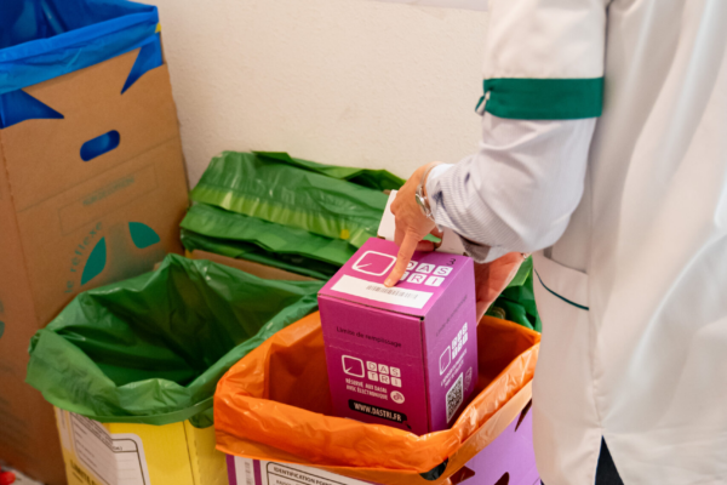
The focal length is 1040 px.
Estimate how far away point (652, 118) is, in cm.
119.0
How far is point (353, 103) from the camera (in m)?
2.20
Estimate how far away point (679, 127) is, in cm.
119.6
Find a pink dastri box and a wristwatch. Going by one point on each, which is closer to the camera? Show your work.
Pink dastri box: pixel (401, 338), depth: about 153.6 cm
Wristwatch: pixel (422, 195), depth: about 134.4 cm
Comparison: 134.4 < 153.6
Closer: wristwatch
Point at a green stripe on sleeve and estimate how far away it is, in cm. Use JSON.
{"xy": [544, 98], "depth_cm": 114.0}
